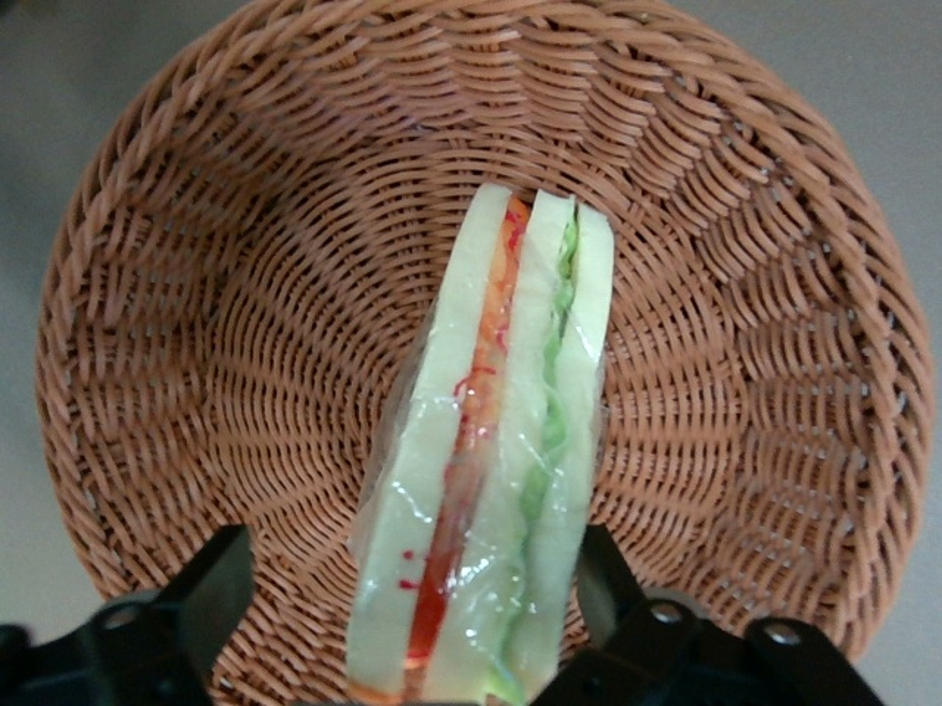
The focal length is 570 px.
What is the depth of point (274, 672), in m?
0.239
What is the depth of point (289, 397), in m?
0.241
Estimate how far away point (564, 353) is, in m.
0.161
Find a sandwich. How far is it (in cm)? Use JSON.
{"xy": [473, 518], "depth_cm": 13.2}
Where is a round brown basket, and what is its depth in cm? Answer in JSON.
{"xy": [250, 258], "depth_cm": 22.8}
